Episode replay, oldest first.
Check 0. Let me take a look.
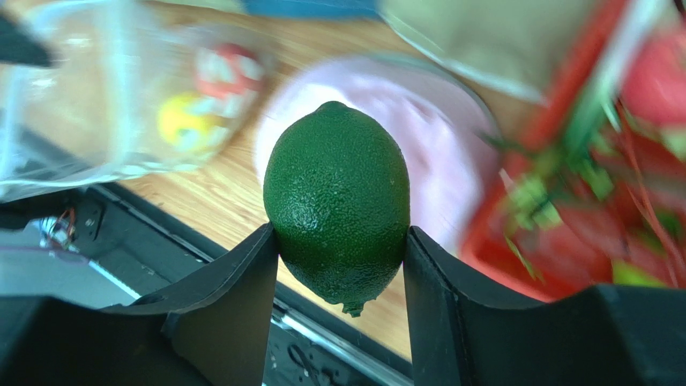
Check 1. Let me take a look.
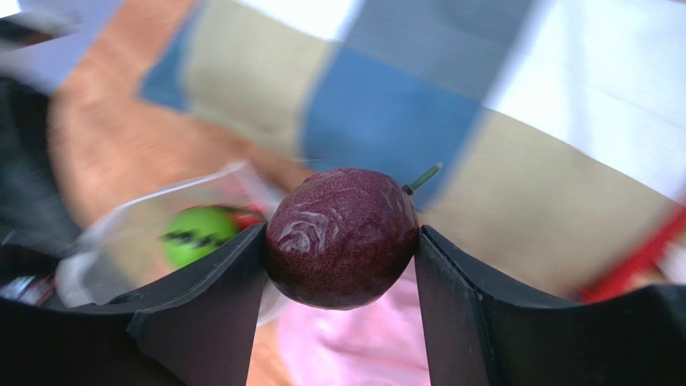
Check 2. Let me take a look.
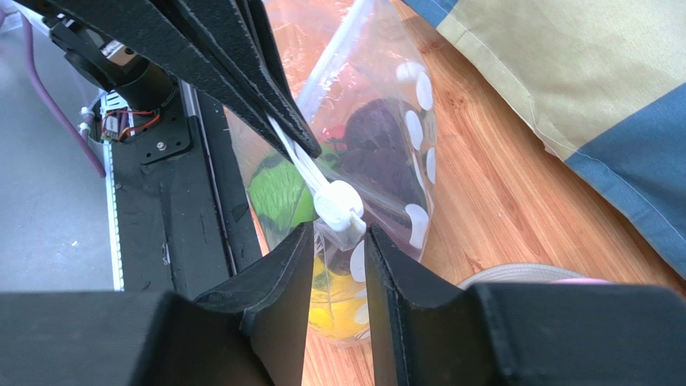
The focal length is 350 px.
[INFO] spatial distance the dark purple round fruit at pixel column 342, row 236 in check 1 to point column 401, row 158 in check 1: 0.223 meters
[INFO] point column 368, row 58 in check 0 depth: 0.402 meters
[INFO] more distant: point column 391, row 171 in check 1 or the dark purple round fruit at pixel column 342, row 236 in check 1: Point column 391, row 171 in check 1
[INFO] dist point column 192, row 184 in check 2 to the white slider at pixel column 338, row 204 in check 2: 0.346 meters
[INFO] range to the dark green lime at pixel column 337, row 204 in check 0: 0.120 meters
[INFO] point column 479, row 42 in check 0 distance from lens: 0.319 meters
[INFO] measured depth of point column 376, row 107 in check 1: 0.335 meters
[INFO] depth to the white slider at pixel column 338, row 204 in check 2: 0.121 meters
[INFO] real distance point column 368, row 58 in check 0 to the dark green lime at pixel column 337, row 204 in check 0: 0.326 meters
